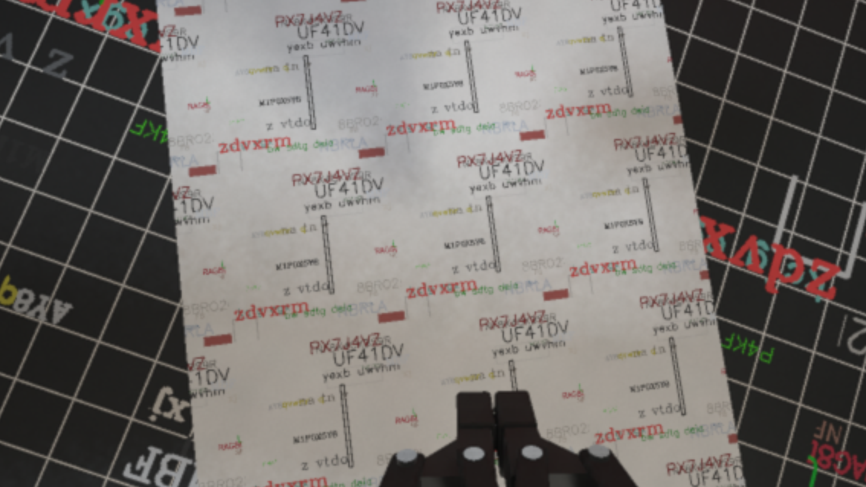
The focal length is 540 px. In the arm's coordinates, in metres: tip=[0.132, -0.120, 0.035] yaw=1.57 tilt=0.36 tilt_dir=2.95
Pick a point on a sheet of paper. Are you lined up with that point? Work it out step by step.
Sheet of paper: at (436, 232)
Going straight down, the gripper lands at: (471, 384)
Error right in the image: about -0.013 m
Error up in the image: about 0.060 m
Image right, in the arm's axes = (cos(yaw), sin(yaw)) = (cos(1.57), sin(1.57)) = (0.001, 1.000)
Image up, in the arm's axes = (-sin(yaw), cos(yaw)) = (-1.000, 0.001)
Move = error right * image right + error up * image up = -0.013 * (0.001, 1.000) + 0.060 * (-1.000, 0.001) = (-0.060, -0.013) m
Goal = tip + move = (0.132, -0.120) + (-0.060, -0.013) = (0.072, -0.133) m
Distance to move = sqrt((-0.060)^2 + (-0.013)^2) = 0.061 m
Lined up (within 0.02 m)? 0.061 >= 0.02, so no
